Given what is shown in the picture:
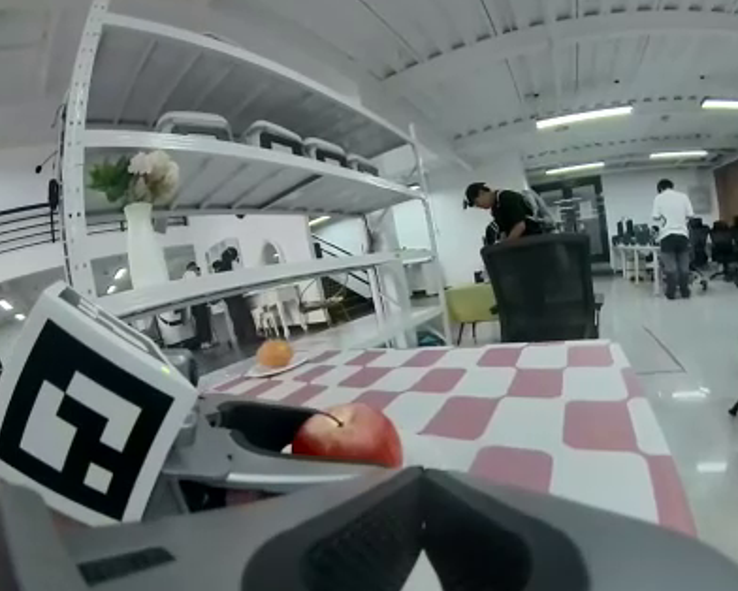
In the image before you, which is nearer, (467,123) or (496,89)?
(496,89)

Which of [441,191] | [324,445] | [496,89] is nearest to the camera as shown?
[324,445]

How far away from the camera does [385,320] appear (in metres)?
1.872

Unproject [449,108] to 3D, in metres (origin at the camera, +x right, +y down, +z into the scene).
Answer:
(0.940, -2.506, 3.373)

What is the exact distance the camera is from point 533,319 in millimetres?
1218

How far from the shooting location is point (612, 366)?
0.884 feet

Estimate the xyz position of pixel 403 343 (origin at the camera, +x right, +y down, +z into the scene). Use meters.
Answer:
(0.284, 0.401, 2.348)

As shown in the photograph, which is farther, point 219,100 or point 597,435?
point 219,100

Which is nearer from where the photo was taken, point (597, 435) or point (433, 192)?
point (597, 435)

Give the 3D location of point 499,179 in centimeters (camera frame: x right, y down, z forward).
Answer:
(226.9, -216.9, 466.8)

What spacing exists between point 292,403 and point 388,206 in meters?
1.923

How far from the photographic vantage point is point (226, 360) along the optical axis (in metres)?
3.712

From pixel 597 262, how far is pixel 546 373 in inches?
223.78

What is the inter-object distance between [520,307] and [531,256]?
10.55 inches

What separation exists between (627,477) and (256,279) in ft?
3.204

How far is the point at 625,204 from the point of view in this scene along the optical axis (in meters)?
3.934

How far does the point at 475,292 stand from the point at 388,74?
2.387 m

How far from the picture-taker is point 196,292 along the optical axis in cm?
76.2

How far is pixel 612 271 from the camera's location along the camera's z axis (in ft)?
13.631

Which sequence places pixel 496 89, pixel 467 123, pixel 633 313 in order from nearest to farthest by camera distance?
1. pixel 633 313
2. pixel 496 89
3. pixel 467 123

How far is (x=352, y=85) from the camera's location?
2.329 metres

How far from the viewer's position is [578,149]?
13.857 ft

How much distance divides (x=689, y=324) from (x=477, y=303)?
2.322 m
